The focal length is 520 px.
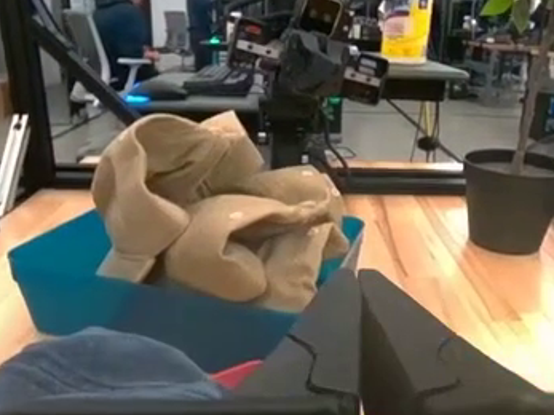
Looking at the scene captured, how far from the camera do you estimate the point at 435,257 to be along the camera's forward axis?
0.569 m

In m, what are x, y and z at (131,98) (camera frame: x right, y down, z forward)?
(-0.316, -0.240, 1.148)

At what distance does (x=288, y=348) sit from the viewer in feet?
0.226

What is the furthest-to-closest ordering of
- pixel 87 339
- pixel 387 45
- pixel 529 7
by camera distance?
pixel 387 45
pixel 529 7
pixel 87 339

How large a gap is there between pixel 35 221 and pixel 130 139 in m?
0.395

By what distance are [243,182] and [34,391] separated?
11.56 inches

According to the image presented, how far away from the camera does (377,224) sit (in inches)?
25.98

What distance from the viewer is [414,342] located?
7.1 cm

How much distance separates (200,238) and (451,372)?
272mm

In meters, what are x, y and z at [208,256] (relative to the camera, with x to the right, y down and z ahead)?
(-0.041, 0.030, 0.320)

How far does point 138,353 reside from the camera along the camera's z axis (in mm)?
188

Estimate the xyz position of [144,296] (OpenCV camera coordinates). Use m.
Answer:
(-0.093, 0.063, 0.370)

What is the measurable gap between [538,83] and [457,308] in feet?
0.870

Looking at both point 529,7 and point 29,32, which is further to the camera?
point 29,32

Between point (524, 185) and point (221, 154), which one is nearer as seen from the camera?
point (221, 154)

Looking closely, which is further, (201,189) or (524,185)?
(524,185)

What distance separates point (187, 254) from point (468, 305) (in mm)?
282

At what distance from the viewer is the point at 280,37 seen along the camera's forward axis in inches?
23.57

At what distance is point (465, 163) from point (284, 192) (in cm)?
26.7

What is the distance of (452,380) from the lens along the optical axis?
0.061 m

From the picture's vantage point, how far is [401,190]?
0.781 metres

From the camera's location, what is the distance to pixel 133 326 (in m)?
0.389

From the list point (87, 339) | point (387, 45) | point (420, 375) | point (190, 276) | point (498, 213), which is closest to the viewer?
point (420, 375)
